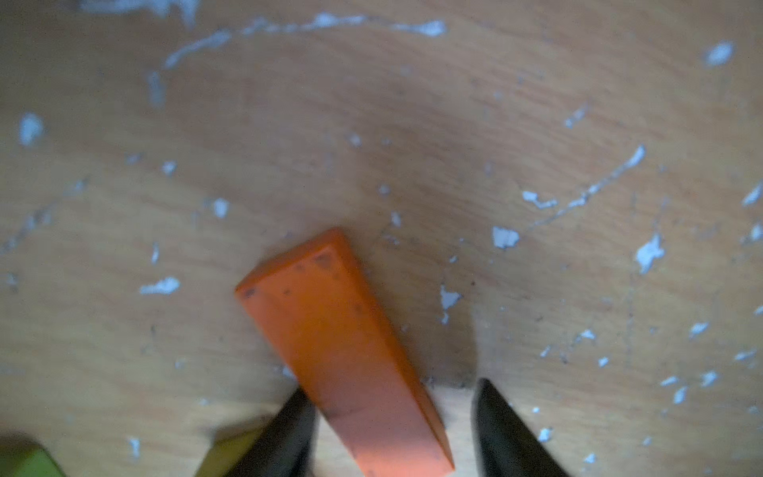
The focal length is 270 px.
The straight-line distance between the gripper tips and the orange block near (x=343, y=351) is 3 cm.
